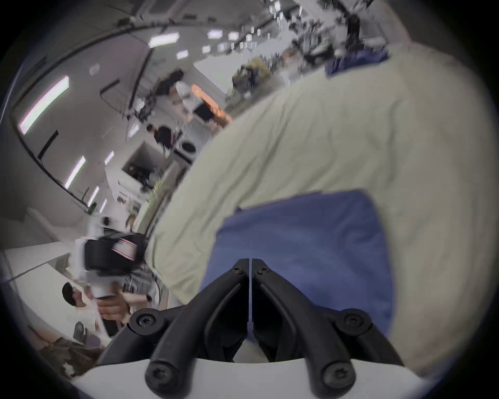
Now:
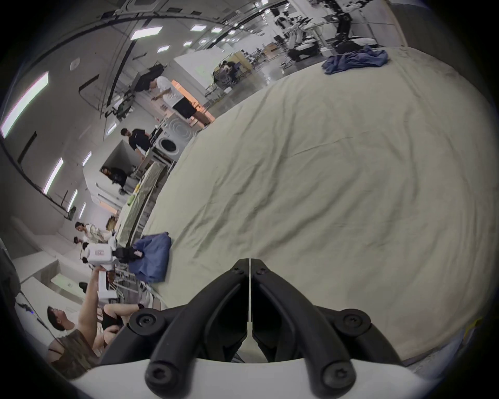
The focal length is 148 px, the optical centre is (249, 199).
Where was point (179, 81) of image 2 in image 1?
[200, 86]
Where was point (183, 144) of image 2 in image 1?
[201, 146]
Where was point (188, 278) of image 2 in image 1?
[183, 263]
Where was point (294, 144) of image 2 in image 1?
[282, 145]
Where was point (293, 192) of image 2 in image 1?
[271, 188]
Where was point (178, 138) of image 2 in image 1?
[198, 140]
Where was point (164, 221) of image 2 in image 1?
[173, 220]
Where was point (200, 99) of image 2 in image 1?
[220, 103]
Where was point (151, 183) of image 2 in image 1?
[170, 181]
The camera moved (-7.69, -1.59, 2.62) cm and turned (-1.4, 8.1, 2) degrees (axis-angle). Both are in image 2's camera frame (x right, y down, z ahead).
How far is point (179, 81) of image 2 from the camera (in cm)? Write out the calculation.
Same point in image 1: (200, 86)
Lens distortion: too large to triangulate
Depth ≈ 501.7 cm
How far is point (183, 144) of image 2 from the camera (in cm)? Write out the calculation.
Same point in image 1: (201, 146)
Lens distortion: too large to triangulate
Depth ≈ 253.3 cm
